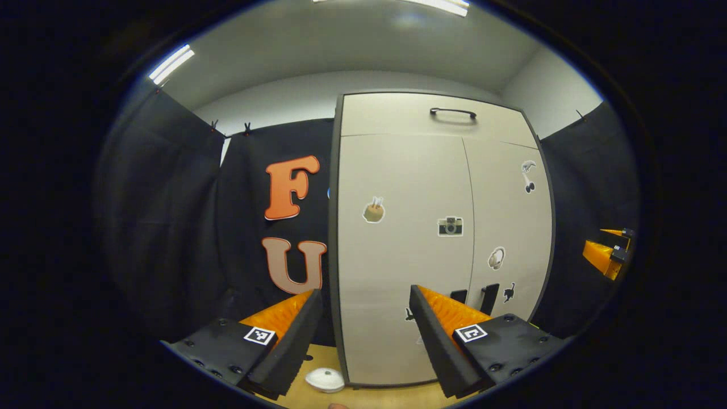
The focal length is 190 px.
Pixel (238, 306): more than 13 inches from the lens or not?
Yep

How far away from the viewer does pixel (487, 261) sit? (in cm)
That's 29.4 centimeters.

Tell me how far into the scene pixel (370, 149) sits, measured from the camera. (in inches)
I'd estimate 14.2 inches.

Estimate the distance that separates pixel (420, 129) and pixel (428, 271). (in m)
They're about 0.346 meters apart.

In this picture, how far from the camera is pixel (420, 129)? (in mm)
Maybe 370 millimeters.

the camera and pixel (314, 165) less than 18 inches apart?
Nope

